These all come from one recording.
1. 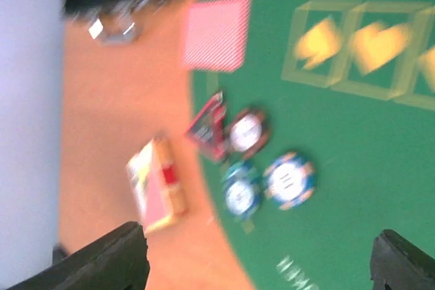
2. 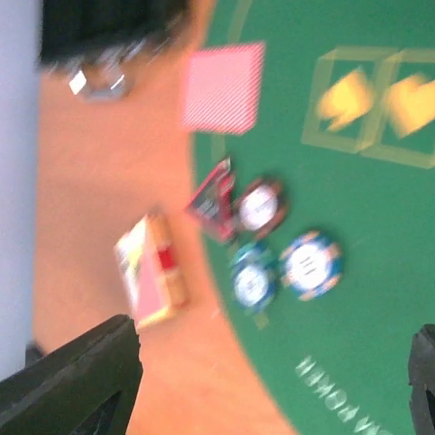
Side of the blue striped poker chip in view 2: right.
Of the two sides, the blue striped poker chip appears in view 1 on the right.
